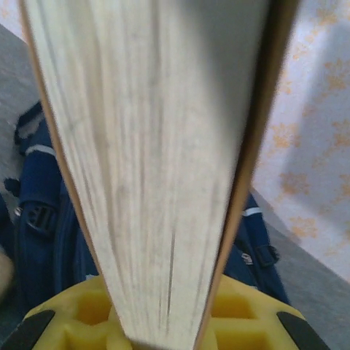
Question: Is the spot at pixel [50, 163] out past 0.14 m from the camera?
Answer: yes

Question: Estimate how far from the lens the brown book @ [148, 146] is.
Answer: approx. 4.5 cm

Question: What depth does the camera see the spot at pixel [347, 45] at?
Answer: approx. 41.3 cm

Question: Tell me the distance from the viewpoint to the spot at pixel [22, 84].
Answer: approx. 51.6 cm

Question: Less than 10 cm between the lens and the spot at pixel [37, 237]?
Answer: no

